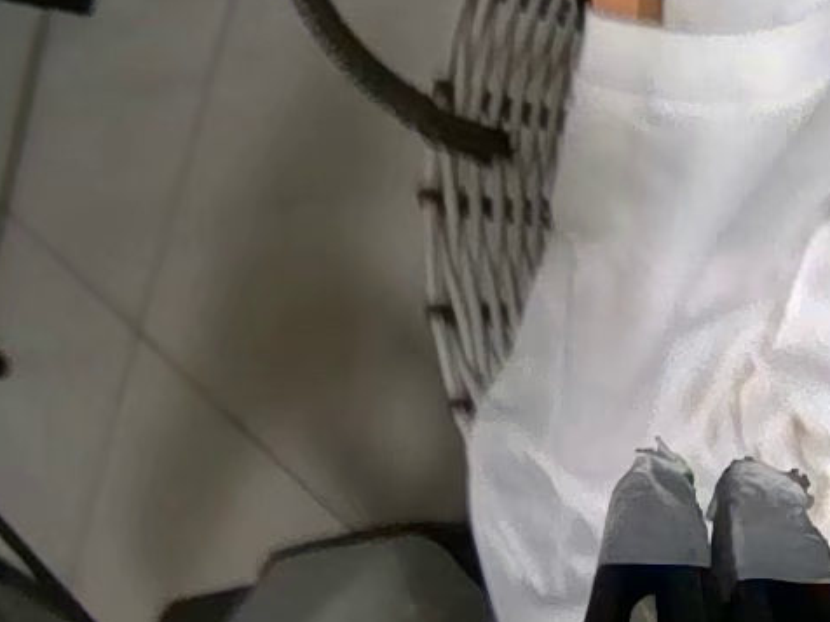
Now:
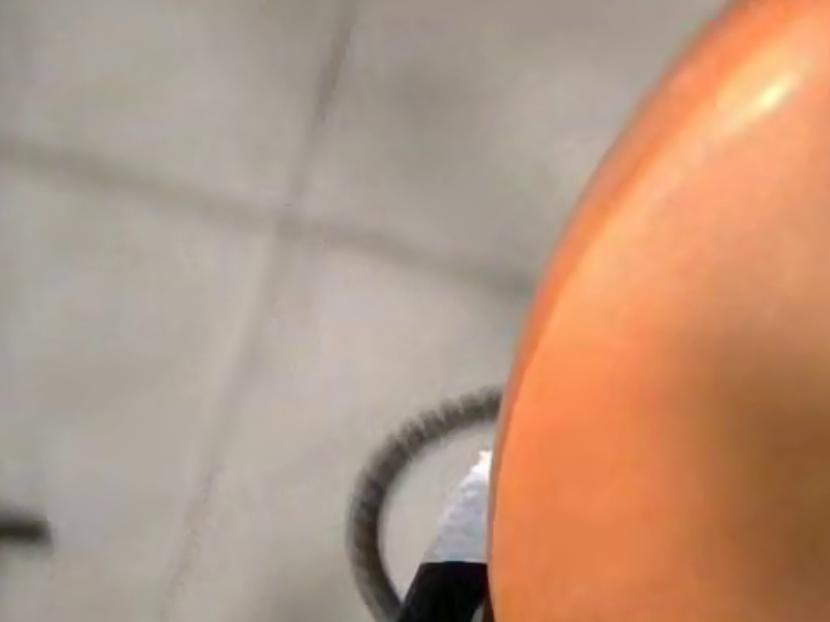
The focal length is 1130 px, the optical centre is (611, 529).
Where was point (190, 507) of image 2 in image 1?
out of view
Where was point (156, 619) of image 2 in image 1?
[192, 102]
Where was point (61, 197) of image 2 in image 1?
out of view
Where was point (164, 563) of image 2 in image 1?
[200, 42]
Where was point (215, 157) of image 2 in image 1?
out of view
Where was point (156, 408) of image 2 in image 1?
out of view
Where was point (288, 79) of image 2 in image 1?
out of view
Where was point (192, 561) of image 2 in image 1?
[227, 41]
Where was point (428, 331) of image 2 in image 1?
out of view
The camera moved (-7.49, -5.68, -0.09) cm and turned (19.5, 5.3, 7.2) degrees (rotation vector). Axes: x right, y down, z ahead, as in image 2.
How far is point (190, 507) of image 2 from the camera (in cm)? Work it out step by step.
Match in image 1: out of view, so can't triangulate
Estimated depth: about 98.2 cm
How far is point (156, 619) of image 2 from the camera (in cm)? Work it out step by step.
Match in image 1: (192, 102)
Lens distortion: small
Without the rotation = (192, 102) rotated by (-19.5, -5.3, -7.2) degrees = (71, 556)
Disparity in x = 71 - 156 = -85 px
Pixels from centre = 71 - 611 = -540 px
Depth = (focal length * move right - pixels from centre * move ahead) / disparity = (1130 * (-7.49) - (-540) * (-0.09)) / (-85) = (-8463.7 - 48.6) / (-85) = -8512.3 / (-85) = 100.1 cm
